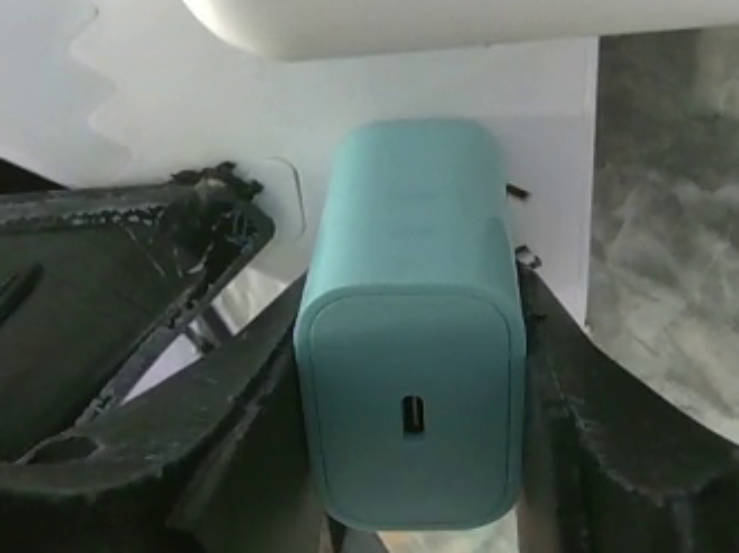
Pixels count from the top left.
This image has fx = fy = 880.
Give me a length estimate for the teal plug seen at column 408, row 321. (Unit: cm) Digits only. 5.8
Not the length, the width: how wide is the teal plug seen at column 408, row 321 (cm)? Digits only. 2.7
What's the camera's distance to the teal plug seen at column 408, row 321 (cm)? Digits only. 10.5
